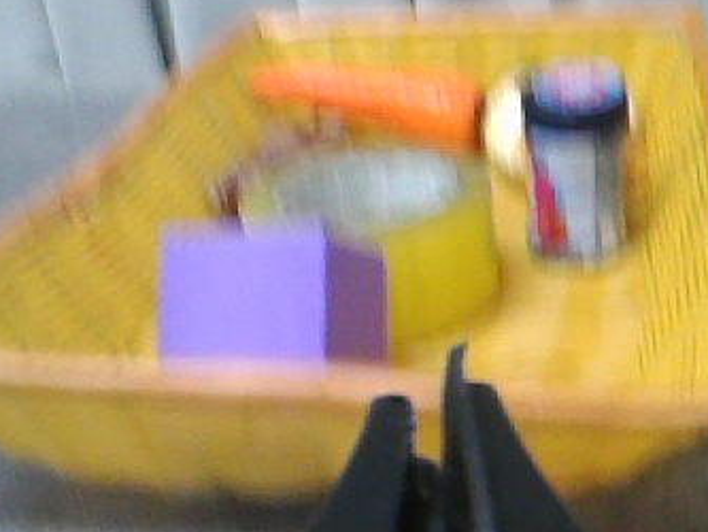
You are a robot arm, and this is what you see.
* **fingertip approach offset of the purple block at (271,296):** 20 cm
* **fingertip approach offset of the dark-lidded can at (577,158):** 34 cm
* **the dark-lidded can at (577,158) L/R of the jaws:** right
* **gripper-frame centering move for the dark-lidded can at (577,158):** 7 cm right, then 8 cm down
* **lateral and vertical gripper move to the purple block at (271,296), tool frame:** 5 cm left, then 8 cm down
